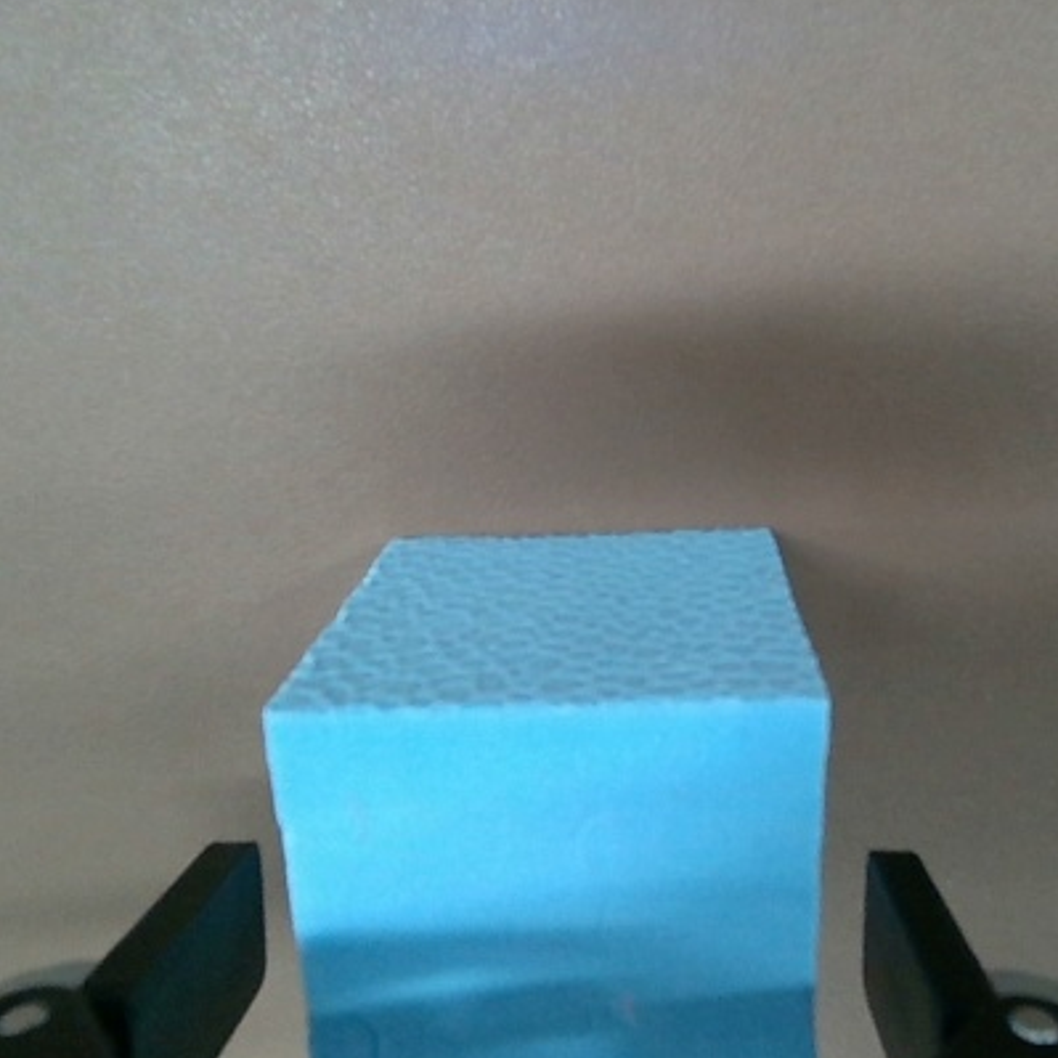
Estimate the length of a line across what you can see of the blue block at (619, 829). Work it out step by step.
Actual span ≈ 5.5 cm
Edges: (282, 829), (820, 829)
Apparent span = 820 − 282 = 538 px
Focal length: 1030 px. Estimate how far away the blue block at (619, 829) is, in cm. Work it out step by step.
Depth = focal length × actual span ÷ apparent span = 1030 × 5.5 ÷ 538 = 10.5 cm
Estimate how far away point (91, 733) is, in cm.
16.8
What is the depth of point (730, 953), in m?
0.107
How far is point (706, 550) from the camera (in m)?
0.149
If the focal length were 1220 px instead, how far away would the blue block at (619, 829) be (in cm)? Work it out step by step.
Depth = focal length × actual span ÷ apparent span = 1220 × 5.5 ÷ 538 = 12.5 cm
